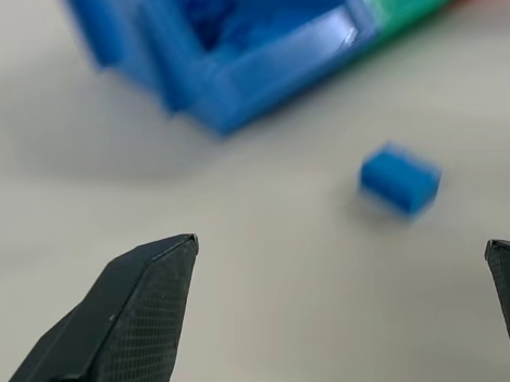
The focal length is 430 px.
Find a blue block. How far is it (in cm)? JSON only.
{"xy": [399, 179], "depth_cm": 18.9}
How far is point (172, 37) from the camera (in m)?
0.209
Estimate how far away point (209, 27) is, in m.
0.308
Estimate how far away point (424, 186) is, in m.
0.187
